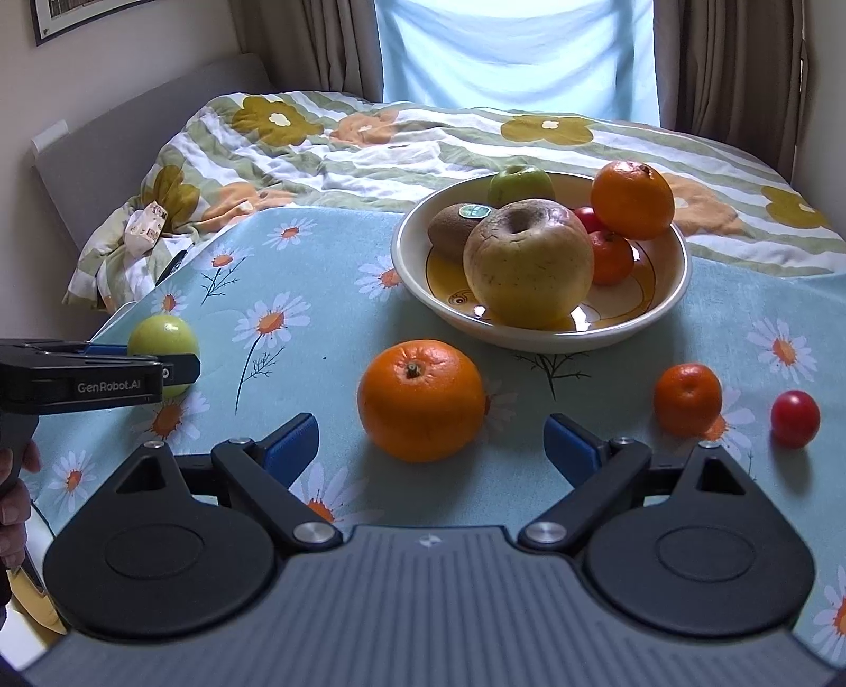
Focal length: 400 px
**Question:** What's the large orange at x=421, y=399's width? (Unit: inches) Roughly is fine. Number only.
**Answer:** 2

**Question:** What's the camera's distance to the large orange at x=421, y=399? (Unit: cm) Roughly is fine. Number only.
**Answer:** 16

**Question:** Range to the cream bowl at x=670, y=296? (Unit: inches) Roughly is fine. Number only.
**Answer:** 7

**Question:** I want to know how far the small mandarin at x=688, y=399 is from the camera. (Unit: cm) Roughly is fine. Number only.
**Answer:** 15

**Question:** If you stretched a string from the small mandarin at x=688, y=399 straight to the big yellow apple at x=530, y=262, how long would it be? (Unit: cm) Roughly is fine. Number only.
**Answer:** 10

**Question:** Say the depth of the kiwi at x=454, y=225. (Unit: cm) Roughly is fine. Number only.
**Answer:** 26

